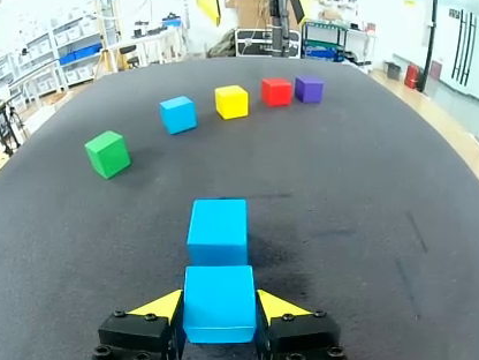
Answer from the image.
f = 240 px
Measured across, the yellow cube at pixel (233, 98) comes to 1.5 inches.
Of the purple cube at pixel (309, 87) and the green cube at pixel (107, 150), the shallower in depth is the green cube.
